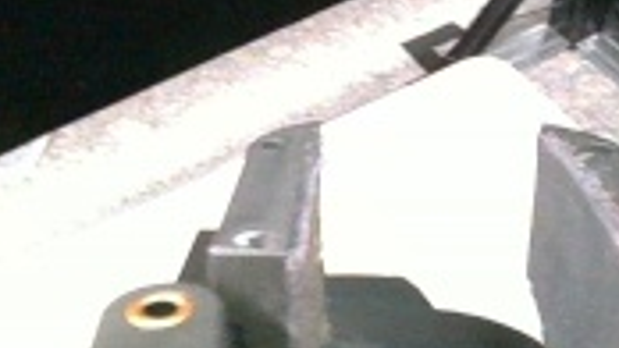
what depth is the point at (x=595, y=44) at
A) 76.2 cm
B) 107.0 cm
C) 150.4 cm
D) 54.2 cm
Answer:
C) 150.4 cm
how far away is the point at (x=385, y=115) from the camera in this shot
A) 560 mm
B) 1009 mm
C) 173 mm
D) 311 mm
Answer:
A) 560 mm
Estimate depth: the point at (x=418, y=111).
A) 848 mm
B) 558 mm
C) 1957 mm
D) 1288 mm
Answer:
B) 558 mm
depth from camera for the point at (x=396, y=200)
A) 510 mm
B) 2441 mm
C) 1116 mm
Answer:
A) 510 mm
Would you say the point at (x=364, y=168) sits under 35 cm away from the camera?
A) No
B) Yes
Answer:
A) No
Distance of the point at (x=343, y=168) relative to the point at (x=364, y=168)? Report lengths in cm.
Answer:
1.5 cm
